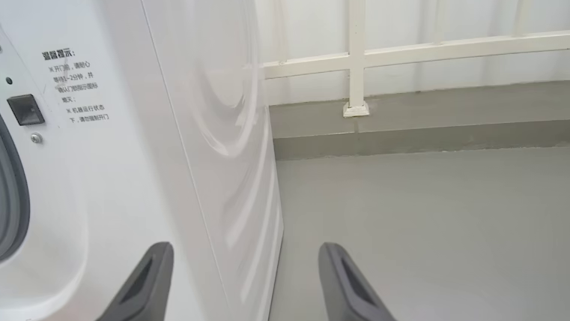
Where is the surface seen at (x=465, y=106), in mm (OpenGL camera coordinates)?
(515, 149, -1175)

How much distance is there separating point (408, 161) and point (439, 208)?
225 mm

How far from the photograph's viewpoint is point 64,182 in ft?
0.936

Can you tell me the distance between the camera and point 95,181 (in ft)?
0.850

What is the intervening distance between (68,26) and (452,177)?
95.6 centimetres

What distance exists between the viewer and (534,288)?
65.5cm

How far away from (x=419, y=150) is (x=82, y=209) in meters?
0.991

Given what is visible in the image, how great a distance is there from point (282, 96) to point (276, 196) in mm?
644

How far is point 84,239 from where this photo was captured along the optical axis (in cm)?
29.5

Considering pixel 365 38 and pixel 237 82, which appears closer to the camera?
pixel 237 82

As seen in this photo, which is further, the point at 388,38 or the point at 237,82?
the point at 388,38

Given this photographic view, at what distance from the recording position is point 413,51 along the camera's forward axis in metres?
1.138

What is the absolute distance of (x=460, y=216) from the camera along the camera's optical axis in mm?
850

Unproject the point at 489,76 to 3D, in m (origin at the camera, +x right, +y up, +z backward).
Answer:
(0.622, 0.251, -1.271)

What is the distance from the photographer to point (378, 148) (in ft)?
3.664

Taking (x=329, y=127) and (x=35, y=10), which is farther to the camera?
(x=329, y=127)

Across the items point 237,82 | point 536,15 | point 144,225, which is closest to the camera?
point 144,225

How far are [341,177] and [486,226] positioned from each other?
36.1 cm

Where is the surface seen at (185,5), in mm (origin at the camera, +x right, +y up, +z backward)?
(-84, 127, -321)

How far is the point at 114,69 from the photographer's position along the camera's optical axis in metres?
0.221

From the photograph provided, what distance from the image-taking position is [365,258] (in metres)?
0.758

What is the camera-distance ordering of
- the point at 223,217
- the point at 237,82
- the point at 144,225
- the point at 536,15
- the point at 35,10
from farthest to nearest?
the point at 536,15, the point at 237,82, the point at 223,217, the point at 144,225, the point at 35,10

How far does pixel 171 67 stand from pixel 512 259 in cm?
71.8
